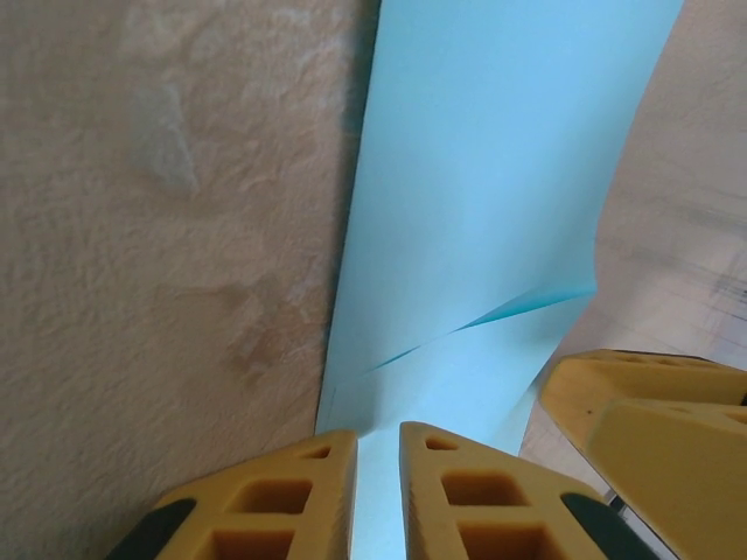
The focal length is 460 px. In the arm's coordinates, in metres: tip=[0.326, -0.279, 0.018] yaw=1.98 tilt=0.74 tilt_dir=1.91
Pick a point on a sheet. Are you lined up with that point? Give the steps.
Sheet: pixel (491, 174)
Where the gripper would land if it went straight down: (366, 437)
Error right in the picture: about 0.032 m
Error up in the picture: about 0.051 m
Picture right, in the arm's axes = (cos(yaw), sin(yaw)) = (cos(1.98), sin(1.98)) = (-0.398, 0.917)
Picture up, in the arm's axes = (-sin(yaw), cos(yaw)) = (-0.917, -0.398)
Move = error right * picture right + error up * picture up = 0.032 * (-0.398, 0.917) + 0.051 * (-0.917, -0.398) = (-0.060, 0.009) m
Target = tip + move = (0.326, -0.279) + (-0.060, 0.009) = (0.266, -0.270) m
Length of the move = sqrt((-0.060)^2 + 0.009^2) = 0.061 m
Lined up (within 0.02 m)? 0.061 >= 0.02, so no
